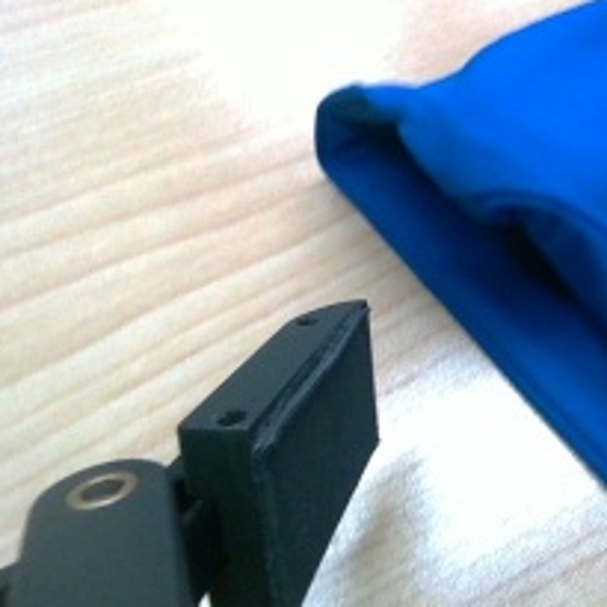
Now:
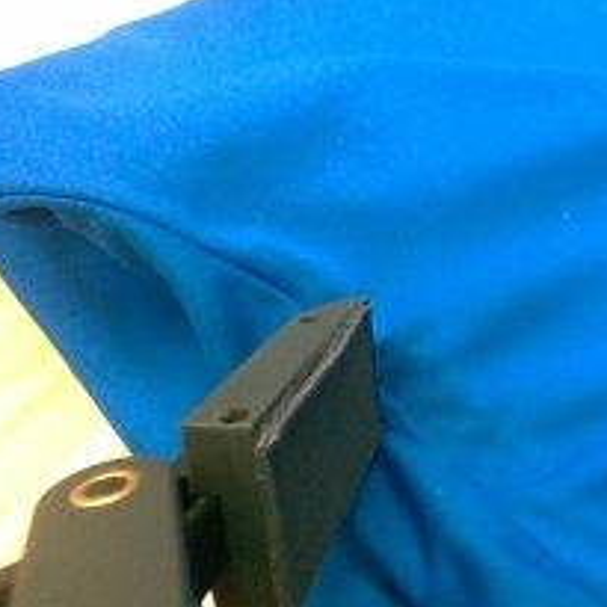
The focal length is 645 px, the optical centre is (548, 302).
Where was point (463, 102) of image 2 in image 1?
out of view
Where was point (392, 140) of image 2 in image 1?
out of view
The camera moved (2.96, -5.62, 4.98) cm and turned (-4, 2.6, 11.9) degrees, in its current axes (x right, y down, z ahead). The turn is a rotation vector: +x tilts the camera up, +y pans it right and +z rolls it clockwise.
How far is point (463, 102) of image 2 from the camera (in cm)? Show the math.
Same point in image 1: out of view, so can't triangulate
Estimated depth ≈ 13.2 cm
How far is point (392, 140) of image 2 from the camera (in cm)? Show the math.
Same point in image 1: out of view, so can't triangulate
Estimated depth ≈ 12.5 cm
